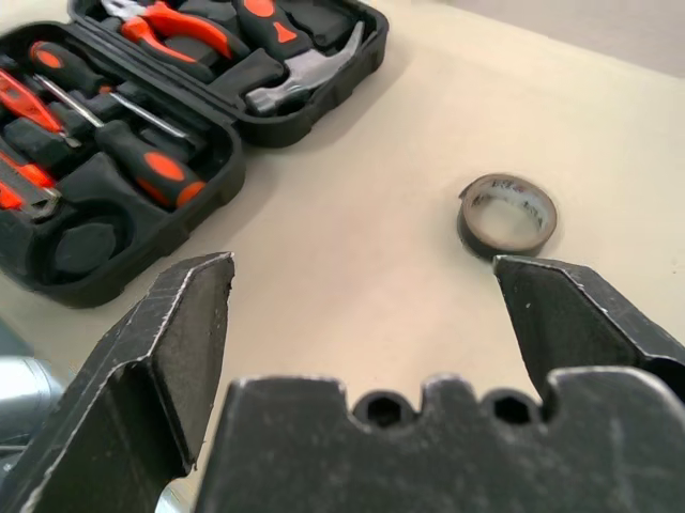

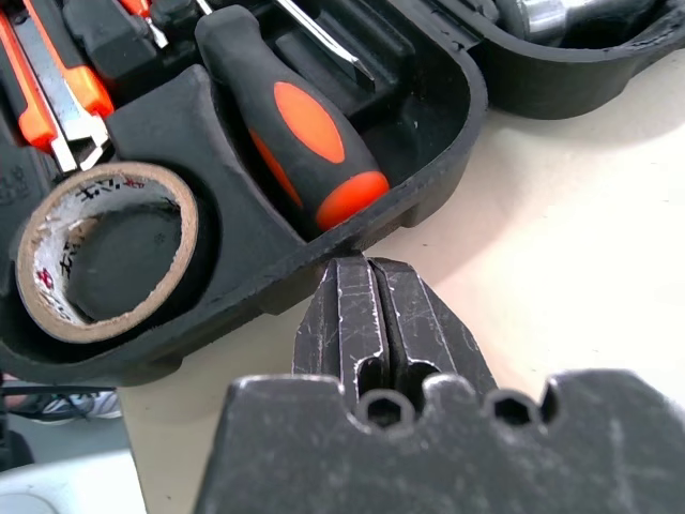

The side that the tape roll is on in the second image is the left.
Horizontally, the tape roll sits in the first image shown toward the right.
